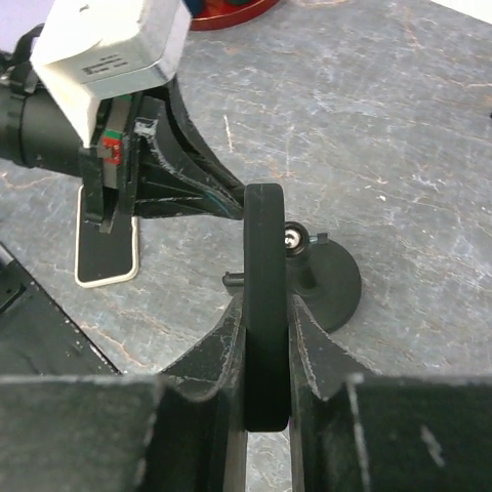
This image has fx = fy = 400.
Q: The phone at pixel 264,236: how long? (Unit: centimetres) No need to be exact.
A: 7
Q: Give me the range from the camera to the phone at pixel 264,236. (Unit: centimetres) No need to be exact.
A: 12
